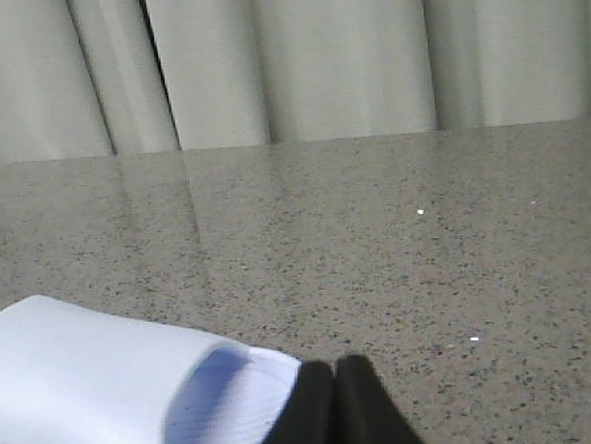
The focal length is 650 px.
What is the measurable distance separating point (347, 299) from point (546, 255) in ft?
0.369

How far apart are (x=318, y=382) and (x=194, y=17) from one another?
0.573 meters

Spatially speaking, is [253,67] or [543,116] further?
[253,67]

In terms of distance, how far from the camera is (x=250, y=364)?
0.839 ft

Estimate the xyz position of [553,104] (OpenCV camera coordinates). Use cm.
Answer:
(23.6, -10.7, 58.5)

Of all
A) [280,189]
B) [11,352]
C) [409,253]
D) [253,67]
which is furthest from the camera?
[253,67]

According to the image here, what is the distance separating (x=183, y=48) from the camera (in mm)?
637

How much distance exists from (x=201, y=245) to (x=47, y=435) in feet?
0.788

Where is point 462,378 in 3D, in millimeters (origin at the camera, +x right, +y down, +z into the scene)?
(68, 64, 262)

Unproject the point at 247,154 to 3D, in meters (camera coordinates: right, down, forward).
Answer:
(-0.045, -0.064, 0.625)

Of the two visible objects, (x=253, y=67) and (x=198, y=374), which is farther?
(x=253, y=67)

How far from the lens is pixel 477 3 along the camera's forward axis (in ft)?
1.871

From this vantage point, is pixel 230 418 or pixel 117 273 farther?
pixel 117 273

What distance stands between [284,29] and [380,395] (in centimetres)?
57.6

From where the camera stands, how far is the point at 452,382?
0.260 meters

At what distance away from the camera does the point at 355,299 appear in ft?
1.100

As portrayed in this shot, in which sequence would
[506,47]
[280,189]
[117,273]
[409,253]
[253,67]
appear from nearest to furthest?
[409,253] < [117,273] < [280,189] < [506,47] < [253,67]

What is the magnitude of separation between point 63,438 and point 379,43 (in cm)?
47.8

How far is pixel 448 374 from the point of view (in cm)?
26.5

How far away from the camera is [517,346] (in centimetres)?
27.6

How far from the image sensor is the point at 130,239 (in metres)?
0.463

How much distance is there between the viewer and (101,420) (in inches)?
8.01

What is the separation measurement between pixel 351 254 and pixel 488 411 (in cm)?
16.0
